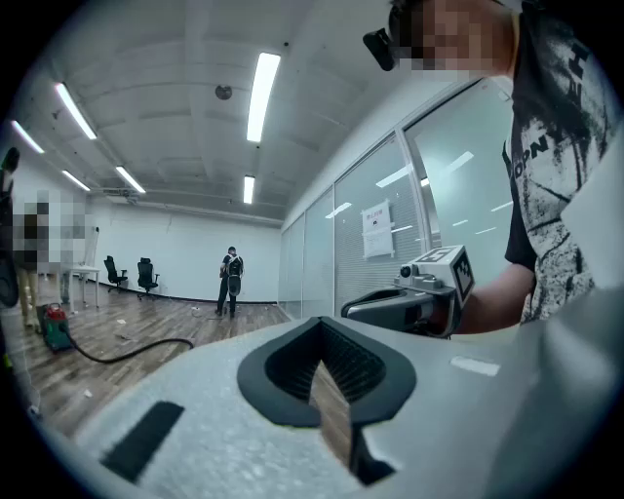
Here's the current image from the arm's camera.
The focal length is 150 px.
distance the point at [446, 196] and the point at [203, 233]
In metres, please. A rough figure will do. Format: JSON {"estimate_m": 5.4}
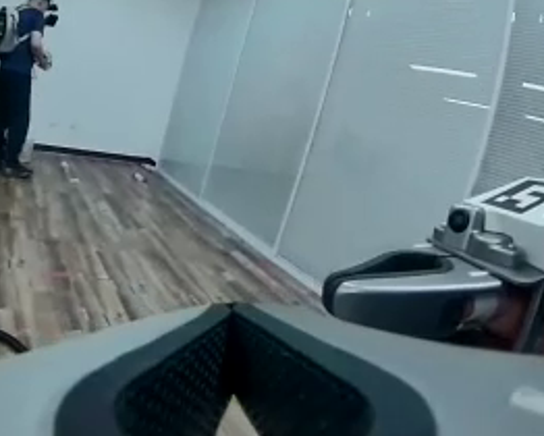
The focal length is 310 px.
distance the point at [208, 44] and the point at [104, 152]
In metres, please. A rough figure will do. Format: JSON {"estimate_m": 1.8}
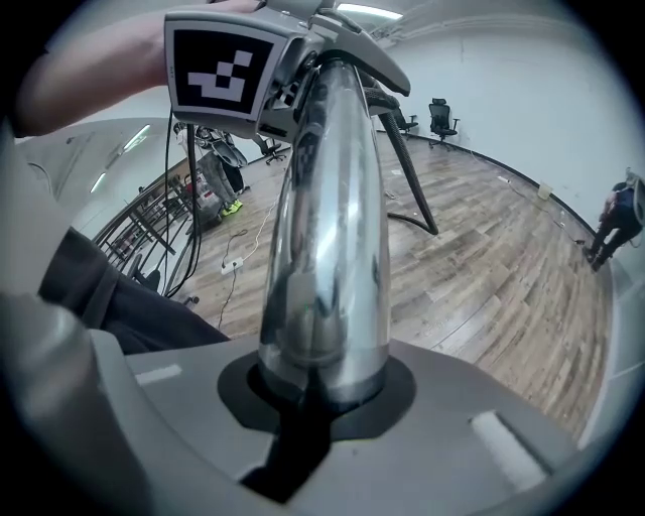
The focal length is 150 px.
distance the point at [350, 273] and the point at [227, 203]
In metres, please. A rough figure will do. Format: JSON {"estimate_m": 2.6}
